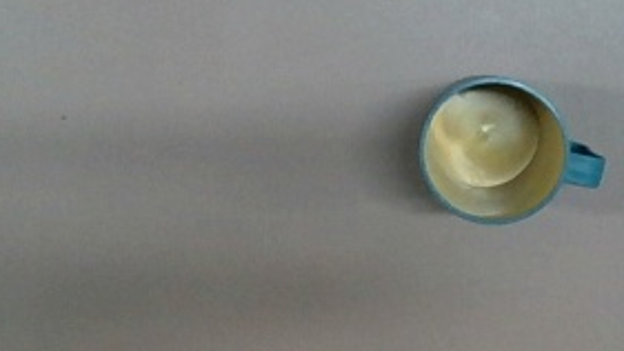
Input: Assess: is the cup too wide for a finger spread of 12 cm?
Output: no
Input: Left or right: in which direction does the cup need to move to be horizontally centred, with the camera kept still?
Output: left
